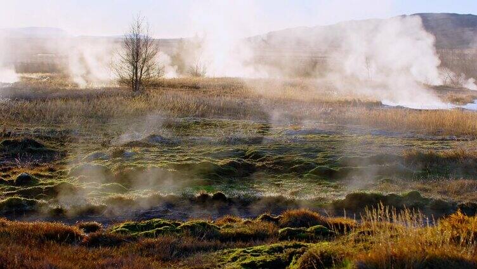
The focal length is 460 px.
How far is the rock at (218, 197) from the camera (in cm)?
1124.2
